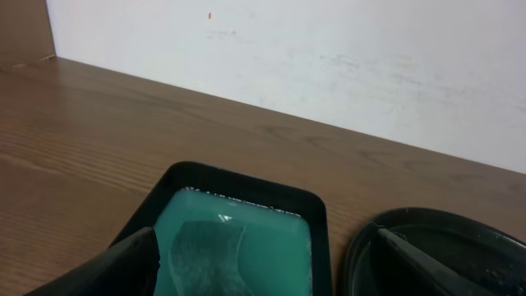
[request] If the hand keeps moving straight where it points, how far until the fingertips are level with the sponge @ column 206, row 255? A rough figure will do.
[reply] Something like 0.10 m.
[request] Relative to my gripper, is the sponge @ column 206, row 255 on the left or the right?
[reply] It's left for the sponge @ column 206, row 255.
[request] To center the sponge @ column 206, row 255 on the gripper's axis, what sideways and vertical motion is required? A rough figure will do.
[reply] It's 0.05 m to the left and 0.12 m down.
